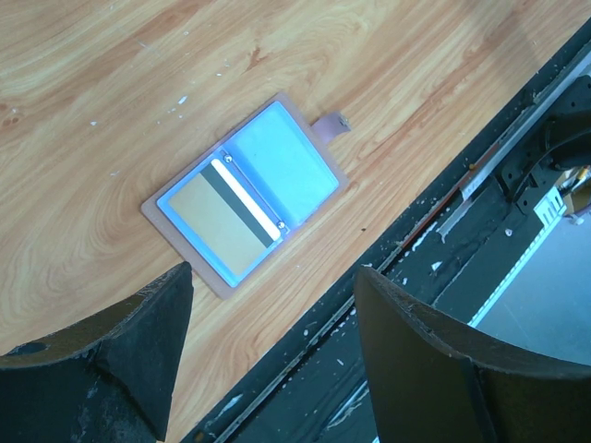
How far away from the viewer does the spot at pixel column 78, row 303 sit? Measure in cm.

Estimated at 29 centimetres.

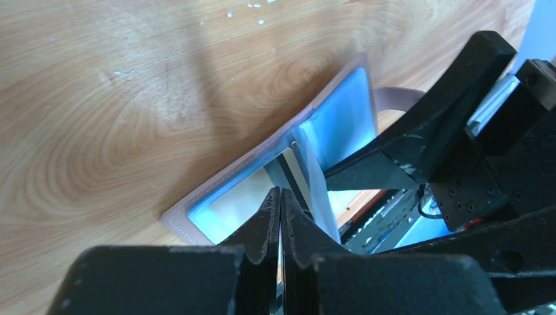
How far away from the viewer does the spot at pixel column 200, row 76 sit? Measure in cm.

Estimated at 13 centimetres.

